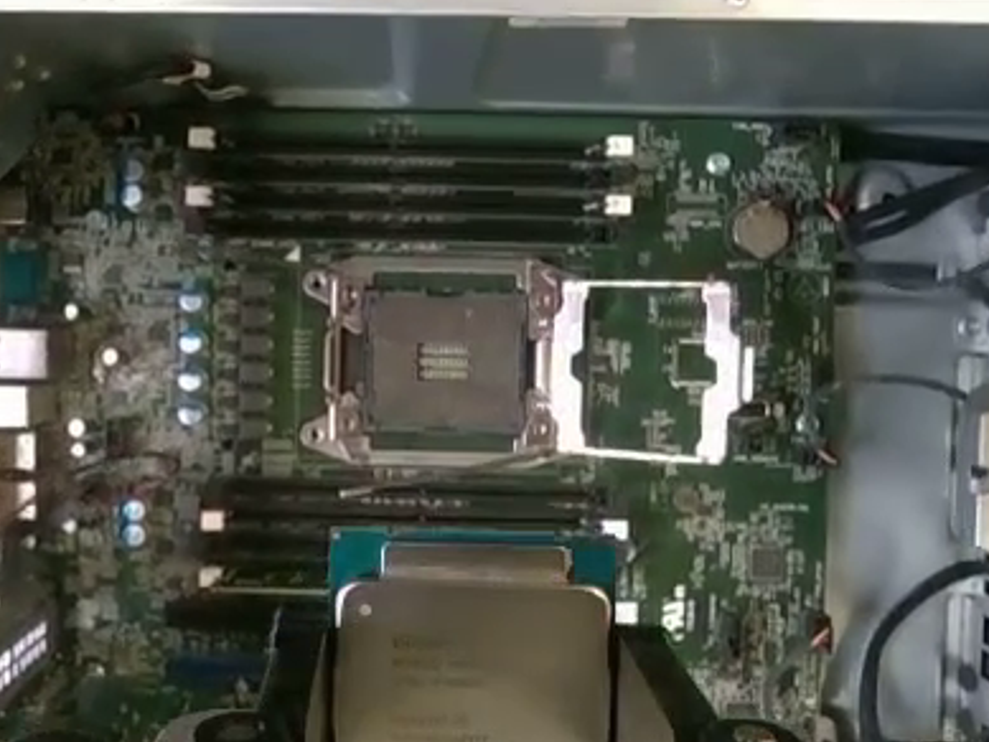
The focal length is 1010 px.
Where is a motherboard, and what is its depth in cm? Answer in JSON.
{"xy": [336, 323], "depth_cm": 36.8}
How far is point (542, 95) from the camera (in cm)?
34.0
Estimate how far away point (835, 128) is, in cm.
36.6
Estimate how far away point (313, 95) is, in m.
0.355
